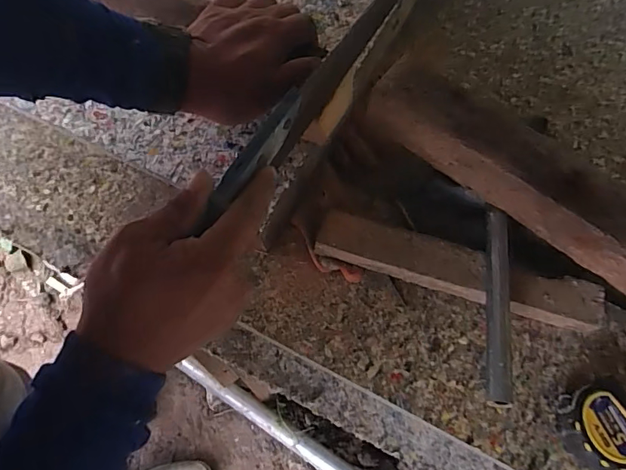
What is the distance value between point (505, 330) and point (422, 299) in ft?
0.303

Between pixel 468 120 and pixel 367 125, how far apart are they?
138 mm

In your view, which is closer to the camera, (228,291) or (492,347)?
(228,291)

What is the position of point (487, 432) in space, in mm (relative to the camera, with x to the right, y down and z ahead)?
(156, 177, 410)

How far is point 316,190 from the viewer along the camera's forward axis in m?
0.492

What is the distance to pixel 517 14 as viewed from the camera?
0.634 metres

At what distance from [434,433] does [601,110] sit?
0.439 metres

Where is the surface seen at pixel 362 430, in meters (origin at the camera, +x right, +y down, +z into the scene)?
(0.046, 0.181, 0.421)

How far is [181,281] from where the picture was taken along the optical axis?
263 millimetres

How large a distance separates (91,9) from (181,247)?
0.183 metres

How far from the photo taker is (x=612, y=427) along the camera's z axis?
1.238ft

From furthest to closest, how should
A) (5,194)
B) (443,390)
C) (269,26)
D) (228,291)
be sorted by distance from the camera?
(5,194), (443,390), (269,26), (228,291)

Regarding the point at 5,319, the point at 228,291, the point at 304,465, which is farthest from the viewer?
the point at 5,319

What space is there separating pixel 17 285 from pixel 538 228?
4.632ft

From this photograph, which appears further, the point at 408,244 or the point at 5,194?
the point at 5,194

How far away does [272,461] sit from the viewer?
1.112 meters

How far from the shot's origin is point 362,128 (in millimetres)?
546

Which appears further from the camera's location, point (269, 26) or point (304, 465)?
point (304, 465)

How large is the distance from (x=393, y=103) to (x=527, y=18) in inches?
13.14

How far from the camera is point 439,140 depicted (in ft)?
1.435

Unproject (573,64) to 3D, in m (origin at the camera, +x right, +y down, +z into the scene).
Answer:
(0.340, -0.223, 0.595)

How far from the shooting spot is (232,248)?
10.68 inches

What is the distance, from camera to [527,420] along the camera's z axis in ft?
1.355
